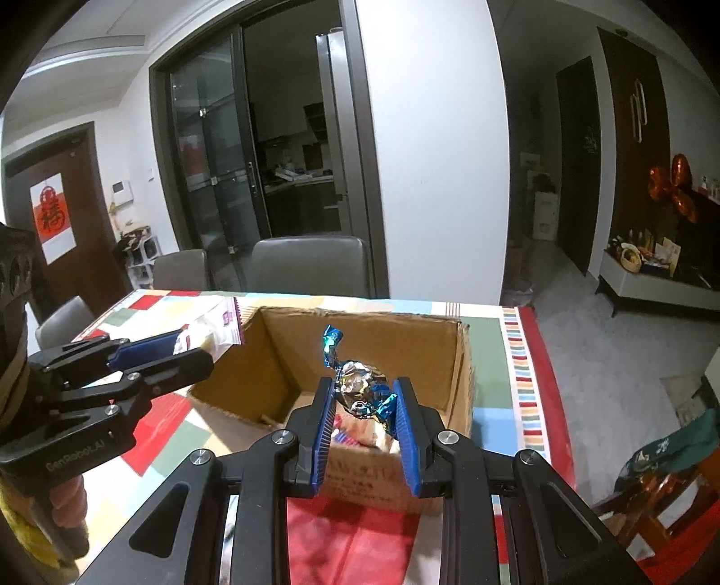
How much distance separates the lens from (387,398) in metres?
0.110

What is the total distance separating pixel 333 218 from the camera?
338.7cm

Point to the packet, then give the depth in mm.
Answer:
(216, 324), 145 mm

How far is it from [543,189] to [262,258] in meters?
3.356

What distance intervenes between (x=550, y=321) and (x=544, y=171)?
7.527 ft

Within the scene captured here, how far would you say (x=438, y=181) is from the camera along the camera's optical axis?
3.608ft

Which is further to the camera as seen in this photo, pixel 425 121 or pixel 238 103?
pixel 238 103

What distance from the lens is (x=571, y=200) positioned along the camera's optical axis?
216.6 cm

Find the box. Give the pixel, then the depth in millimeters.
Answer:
(351, 437), 294 millimeters

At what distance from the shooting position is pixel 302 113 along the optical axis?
2.855 metres

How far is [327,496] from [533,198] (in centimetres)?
359.8

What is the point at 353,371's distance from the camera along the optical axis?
4.62 inches

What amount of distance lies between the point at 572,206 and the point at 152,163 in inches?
150.18

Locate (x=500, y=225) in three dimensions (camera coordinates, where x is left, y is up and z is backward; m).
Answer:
(-0.625, 0.389, -1.123)

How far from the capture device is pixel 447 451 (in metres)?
0.072

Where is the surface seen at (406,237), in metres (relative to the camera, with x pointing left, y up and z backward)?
(-0.204, 0.348, -1.299)

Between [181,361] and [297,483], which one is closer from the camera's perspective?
[297,483]

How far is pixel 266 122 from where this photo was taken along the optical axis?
2.987 m

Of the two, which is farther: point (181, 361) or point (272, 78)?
point (272, 78)
